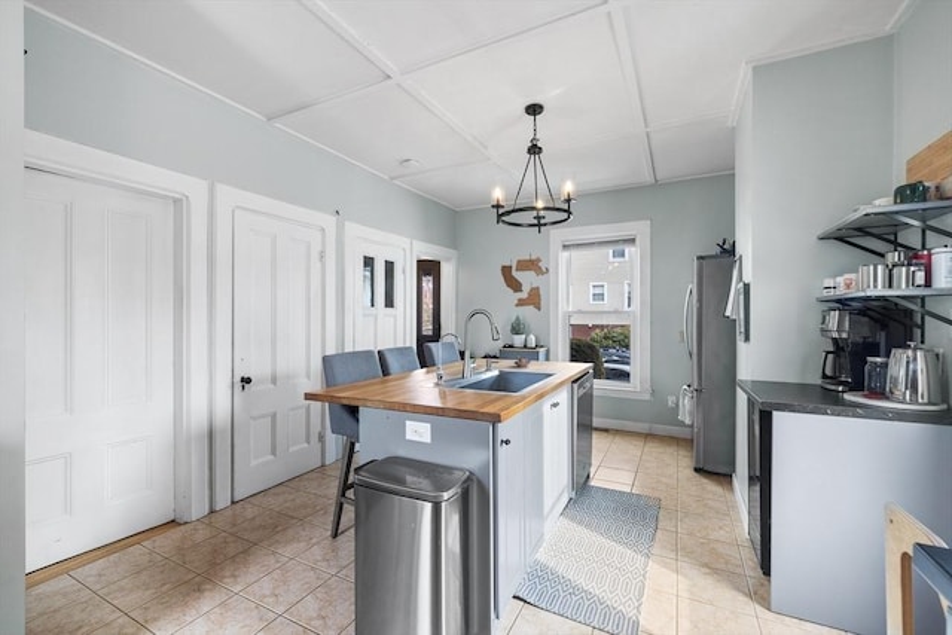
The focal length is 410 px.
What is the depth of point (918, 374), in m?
1.661
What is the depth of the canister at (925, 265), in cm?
160.6
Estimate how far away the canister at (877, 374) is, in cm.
184.3
